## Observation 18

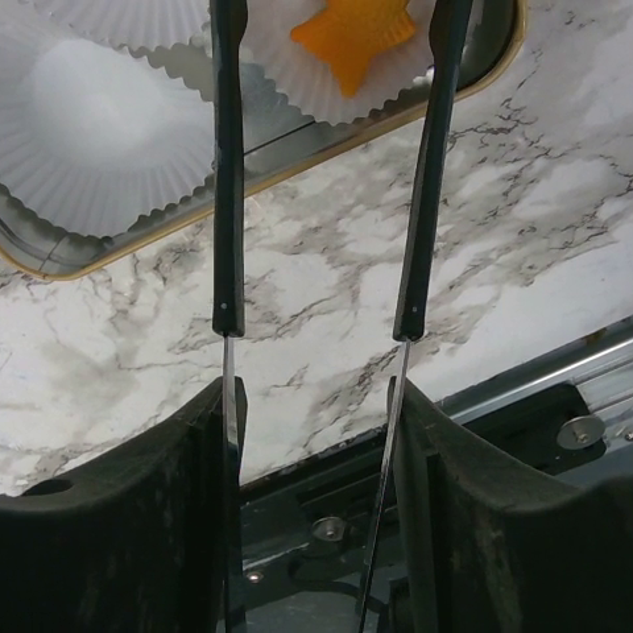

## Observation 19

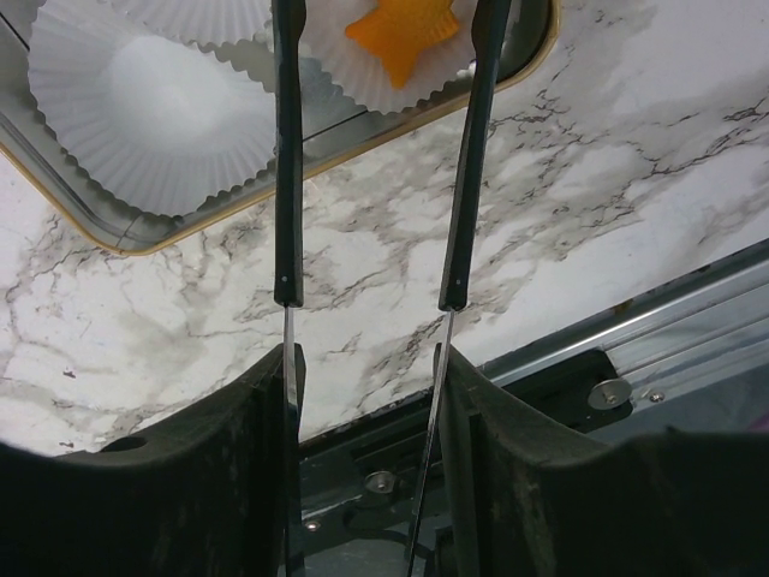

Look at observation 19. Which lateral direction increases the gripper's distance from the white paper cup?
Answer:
Right.
